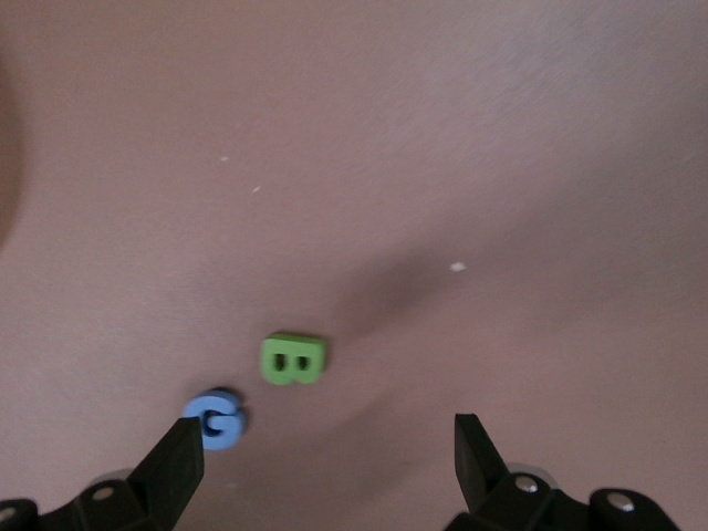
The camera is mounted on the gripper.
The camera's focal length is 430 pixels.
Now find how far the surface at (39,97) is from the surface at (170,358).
5.9 inches
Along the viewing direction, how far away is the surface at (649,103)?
7.8 inches
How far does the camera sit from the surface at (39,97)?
8.6 inches
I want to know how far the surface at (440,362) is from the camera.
8.7 inches
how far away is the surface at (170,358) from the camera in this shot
9.1 inches
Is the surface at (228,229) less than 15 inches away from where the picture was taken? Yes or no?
yes
